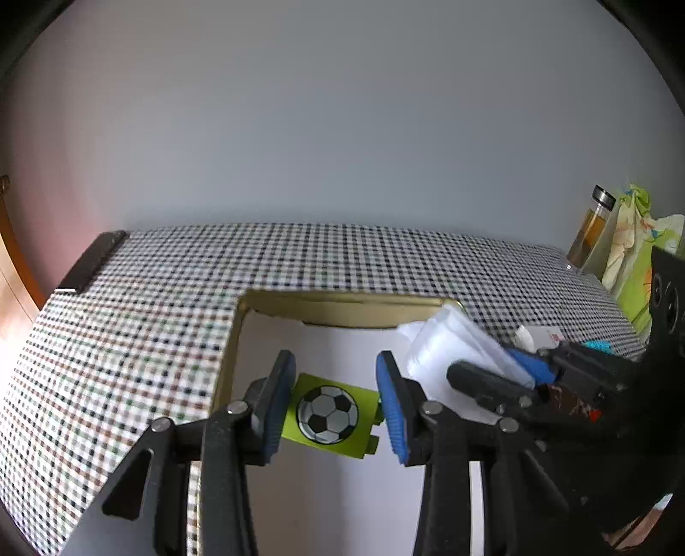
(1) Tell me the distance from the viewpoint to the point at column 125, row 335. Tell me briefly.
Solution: 210 mm from the camera.
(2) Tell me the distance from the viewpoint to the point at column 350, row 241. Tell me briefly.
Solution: 377 mm from the camera.
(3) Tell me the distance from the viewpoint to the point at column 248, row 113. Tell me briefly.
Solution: 288 mm from the camera.
